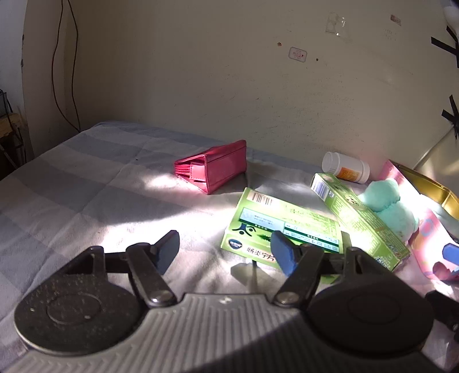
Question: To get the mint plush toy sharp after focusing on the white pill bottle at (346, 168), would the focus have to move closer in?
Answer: yes

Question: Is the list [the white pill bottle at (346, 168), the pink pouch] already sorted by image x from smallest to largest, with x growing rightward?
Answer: no

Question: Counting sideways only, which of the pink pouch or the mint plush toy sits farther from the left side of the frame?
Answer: the mint plush toy

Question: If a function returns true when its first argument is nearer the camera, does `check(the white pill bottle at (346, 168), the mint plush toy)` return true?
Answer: no

